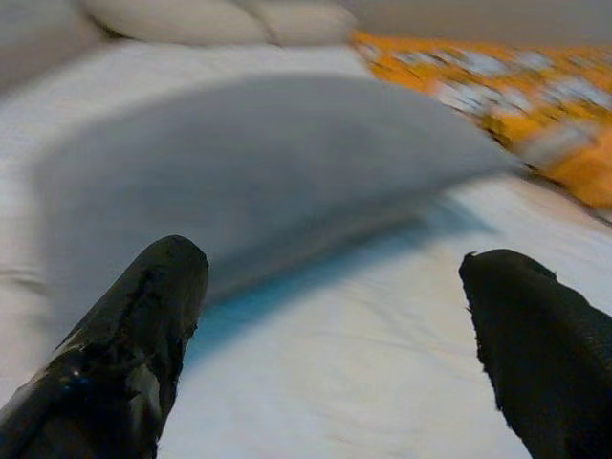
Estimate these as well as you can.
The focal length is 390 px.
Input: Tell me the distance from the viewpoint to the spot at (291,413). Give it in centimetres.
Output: 27 centimetres
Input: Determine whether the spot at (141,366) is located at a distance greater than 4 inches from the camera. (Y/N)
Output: N
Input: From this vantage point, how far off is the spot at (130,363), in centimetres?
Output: 6 centimetres
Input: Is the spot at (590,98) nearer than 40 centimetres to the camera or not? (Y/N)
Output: N
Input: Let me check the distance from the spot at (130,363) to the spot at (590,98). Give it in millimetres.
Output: 1017 millimetres
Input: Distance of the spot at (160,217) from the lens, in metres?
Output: 0.24 metres
